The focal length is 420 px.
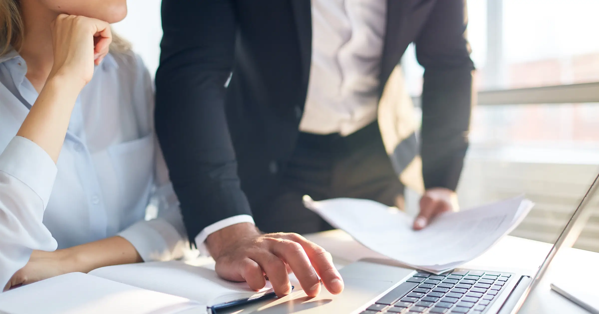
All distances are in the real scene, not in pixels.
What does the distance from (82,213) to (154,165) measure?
8.1 inches

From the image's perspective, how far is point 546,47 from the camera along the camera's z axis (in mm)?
1950

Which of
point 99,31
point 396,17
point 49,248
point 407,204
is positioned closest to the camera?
point 49,248

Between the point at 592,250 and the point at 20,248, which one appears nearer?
the point at 20,248

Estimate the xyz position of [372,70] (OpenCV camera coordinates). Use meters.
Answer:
(0.19, -0.23, 1.12)

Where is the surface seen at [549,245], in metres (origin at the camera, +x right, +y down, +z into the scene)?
(0.50, 0.18, 0.84)

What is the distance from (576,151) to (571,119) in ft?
0.53

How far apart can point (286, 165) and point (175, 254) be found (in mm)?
364

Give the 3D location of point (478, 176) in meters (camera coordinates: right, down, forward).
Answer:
(0.87, 0.09, 2.05)

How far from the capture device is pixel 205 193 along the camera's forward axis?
786 millimetres

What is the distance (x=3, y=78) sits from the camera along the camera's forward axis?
773mm

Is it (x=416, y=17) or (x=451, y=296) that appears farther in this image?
(x=416, y=17)

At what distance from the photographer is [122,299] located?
0.48m

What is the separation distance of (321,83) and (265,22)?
218 mm

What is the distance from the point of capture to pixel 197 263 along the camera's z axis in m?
0.79

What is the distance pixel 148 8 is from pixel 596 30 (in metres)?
1.83

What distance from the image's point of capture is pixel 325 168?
1130mm

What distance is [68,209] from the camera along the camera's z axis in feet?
2.71

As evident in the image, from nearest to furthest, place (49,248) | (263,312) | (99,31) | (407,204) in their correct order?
(263,312) → (49,248) → (99,31) → (407,204)

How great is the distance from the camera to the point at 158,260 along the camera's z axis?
82cm

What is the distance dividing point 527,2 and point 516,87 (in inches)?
15.5

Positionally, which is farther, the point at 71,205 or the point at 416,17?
the point at 416,17

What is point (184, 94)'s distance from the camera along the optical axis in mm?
853
